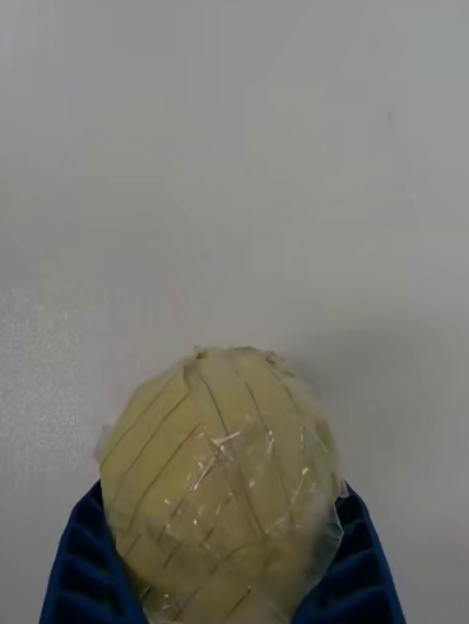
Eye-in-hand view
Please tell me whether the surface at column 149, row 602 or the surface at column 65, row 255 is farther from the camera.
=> the surface at column 65, row 255
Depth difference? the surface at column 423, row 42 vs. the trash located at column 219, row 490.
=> 102mm
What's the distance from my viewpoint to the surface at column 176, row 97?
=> 178mm
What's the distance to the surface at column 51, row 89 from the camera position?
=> 174mm
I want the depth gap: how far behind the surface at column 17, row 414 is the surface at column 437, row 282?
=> 24mm
